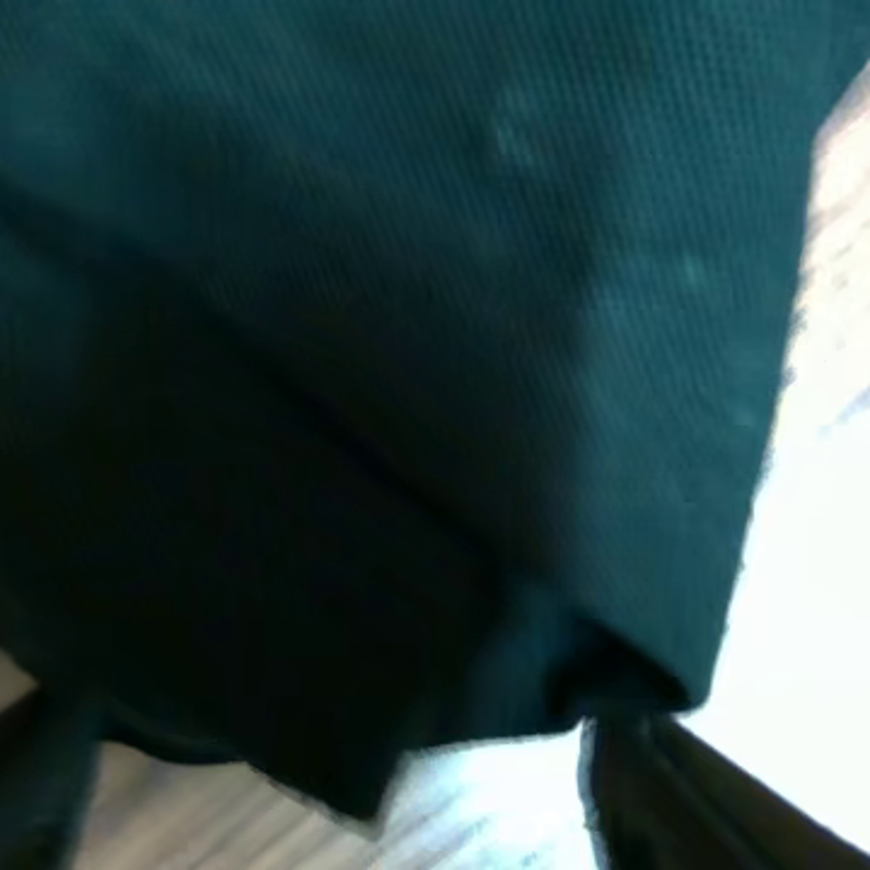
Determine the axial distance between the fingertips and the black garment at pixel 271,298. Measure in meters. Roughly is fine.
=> 0.01 meters
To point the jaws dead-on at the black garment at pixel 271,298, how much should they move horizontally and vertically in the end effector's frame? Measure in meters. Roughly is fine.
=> 0.01 meters to the left; 0.05 meters up
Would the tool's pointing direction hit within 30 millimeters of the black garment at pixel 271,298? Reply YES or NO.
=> NO
